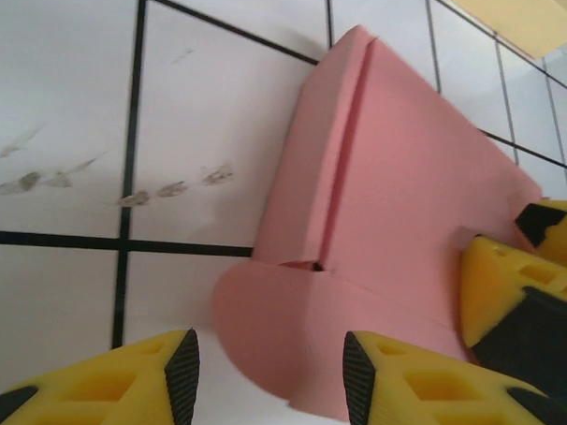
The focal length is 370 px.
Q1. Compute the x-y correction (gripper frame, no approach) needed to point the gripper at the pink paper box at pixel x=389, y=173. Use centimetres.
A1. Go 4.5cm to the right and 2.3cm up.

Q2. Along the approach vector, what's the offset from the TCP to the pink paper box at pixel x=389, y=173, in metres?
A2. Still 0.064m.

